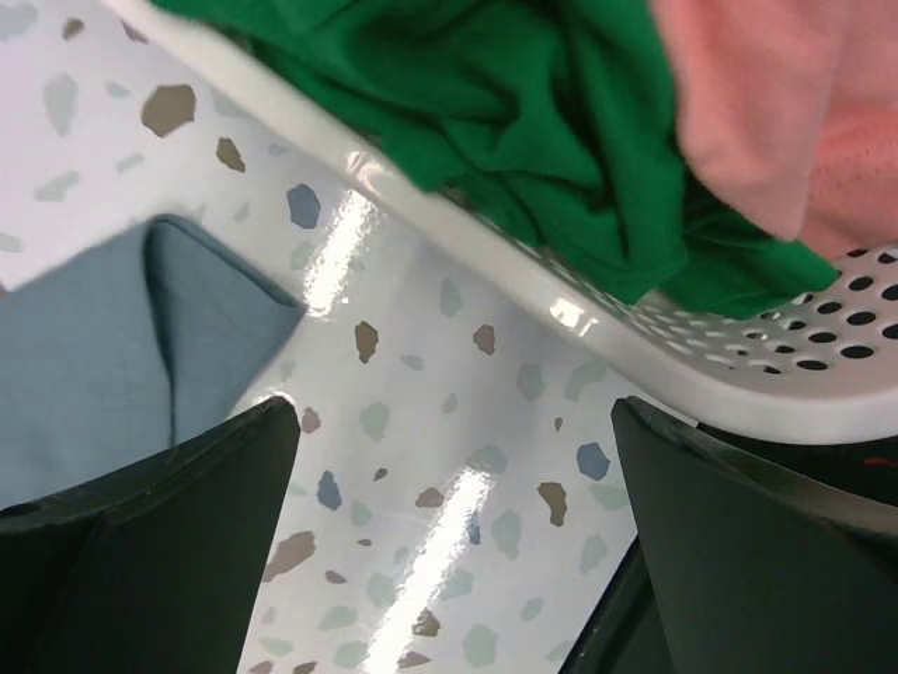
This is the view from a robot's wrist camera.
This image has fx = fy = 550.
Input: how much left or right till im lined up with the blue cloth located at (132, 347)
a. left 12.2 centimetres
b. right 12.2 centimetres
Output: a. left 12.2 centimetres
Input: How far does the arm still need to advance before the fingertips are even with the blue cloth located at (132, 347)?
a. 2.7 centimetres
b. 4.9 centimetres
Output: b. 4.9 centimetres
